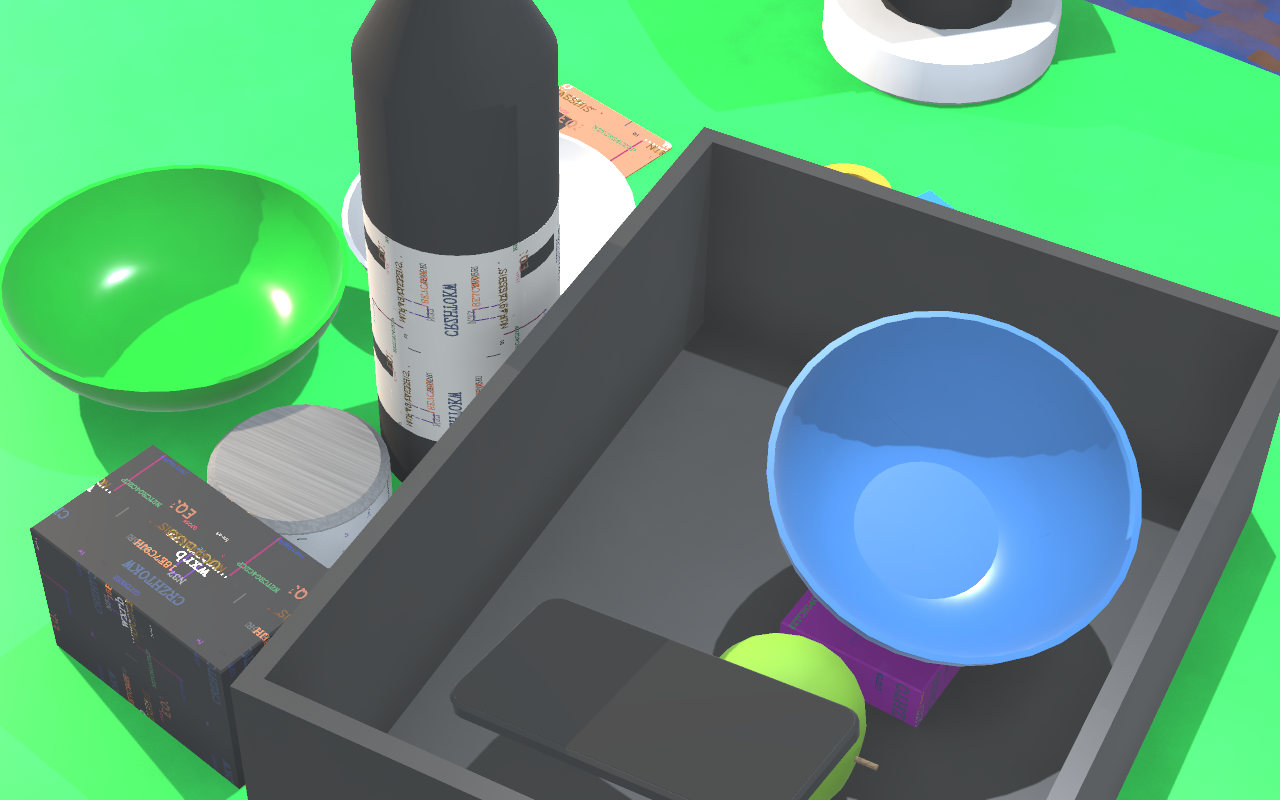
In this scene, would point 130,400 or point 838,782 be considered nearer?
point 838,782

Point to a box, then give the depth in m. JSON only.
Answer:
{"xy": [169, 595], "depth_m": 0.979}

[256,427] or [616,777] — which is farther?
[256,427]

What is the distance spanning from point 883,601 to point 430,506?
0.208 metres

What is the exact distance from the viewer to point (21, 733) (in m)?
1.023

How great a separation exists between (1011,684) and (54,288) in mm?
523

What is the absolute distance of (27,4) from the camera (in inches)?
56.01

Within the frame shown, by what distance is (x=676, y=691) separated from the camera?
941mm

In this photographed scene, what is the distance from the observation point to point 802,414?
1.036 meters

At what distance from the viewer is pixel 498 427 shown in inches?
40.10

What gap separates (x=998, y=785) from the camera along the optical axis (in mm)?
1009

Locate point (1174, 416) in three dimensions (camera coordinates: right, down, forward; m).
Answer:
(0.251, 0.008, 1.108)

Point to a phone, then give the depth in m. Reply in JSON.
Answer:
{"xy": [652, 710], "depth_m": 0.933}

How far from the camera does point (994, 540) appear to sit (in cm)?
106.1

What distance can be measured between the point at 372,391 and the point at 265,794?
0.985ft

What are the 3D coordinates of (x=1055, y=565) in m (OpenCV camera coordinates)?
(0.184, 0.073, 1.043)

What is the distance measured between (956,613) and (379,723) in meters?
0.257

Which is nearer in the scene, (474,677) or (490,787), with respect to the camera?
(490,787)

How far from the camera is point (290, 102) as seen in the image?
4.450ft
